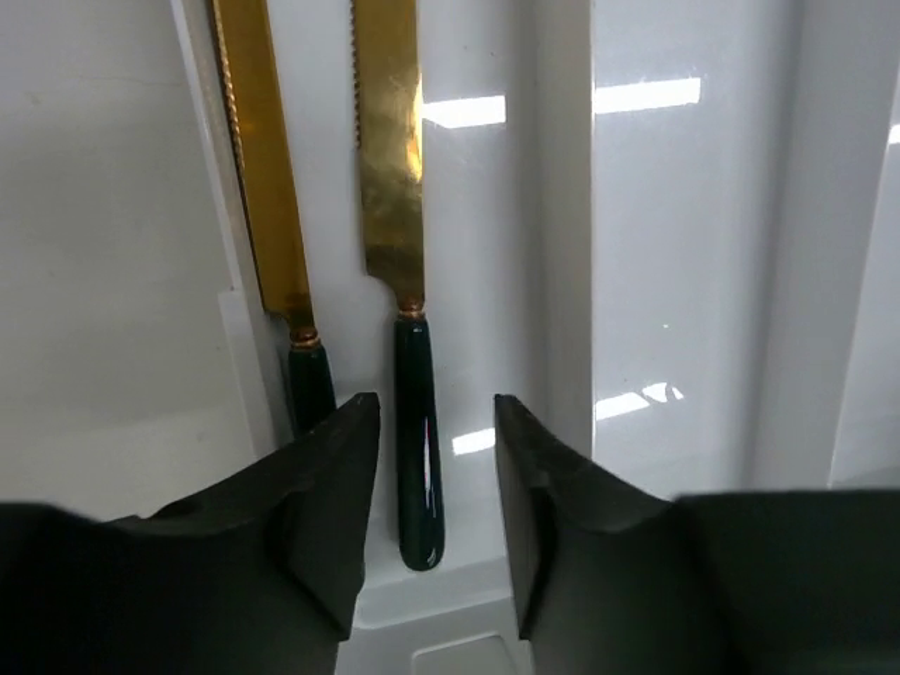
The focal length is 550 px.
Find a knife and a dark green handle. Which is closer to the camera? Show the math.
Knife: at (248, 71), depth ≈ 12.5 cm
Dark green handle: at (419, 495), depth ≈ 16.8 cm
Comparison: 12.5 < 16.8
Closer: knife
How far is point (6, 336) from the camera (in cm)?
14.0
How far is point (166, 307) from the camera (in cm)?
14.6
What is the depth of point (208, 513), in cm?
7.1
